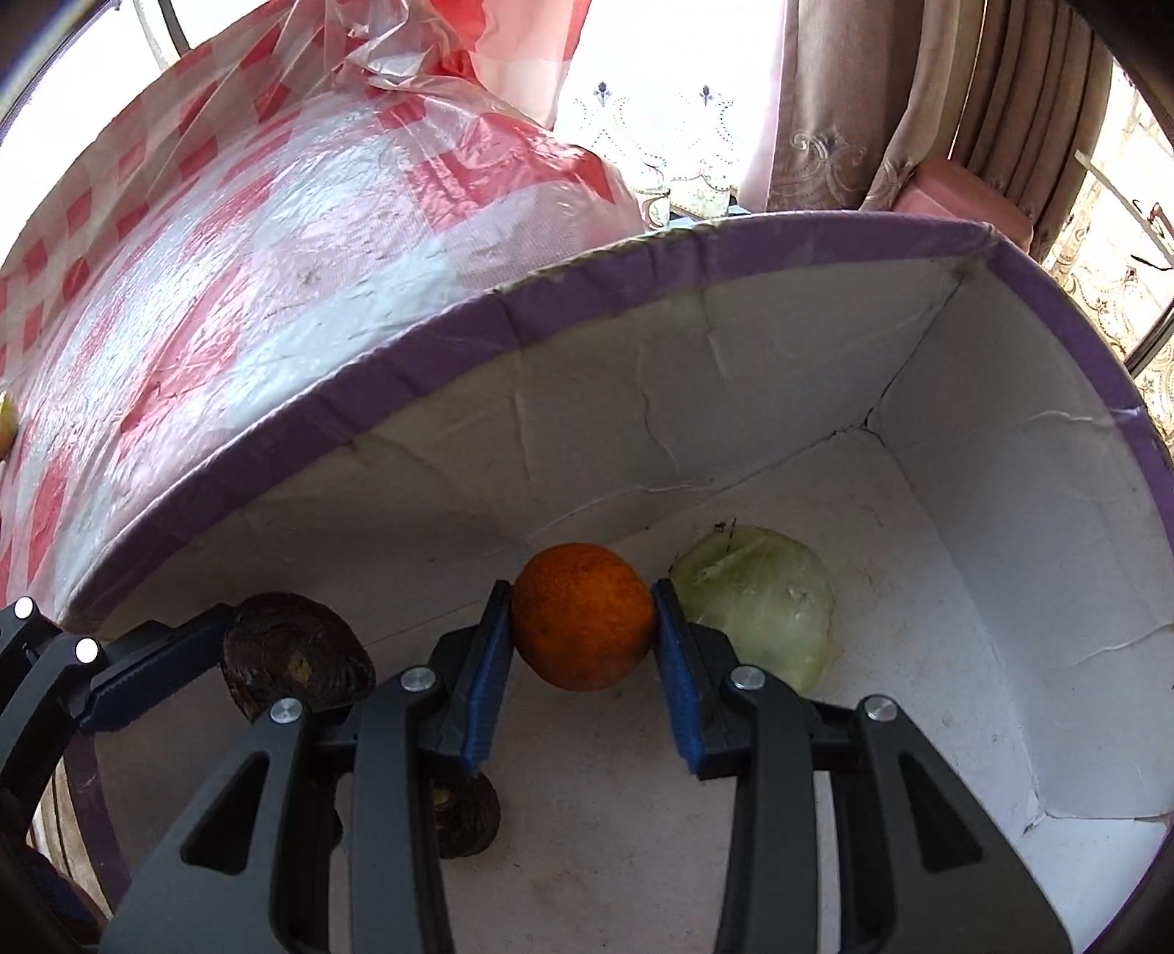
[request] gripper aperture needed for the orange? I need it in cm.
[reply] About 3.5 cm.
[request] What distance separates the orange from the camera? I need it in cm.
[reply] About 9.9 cm.
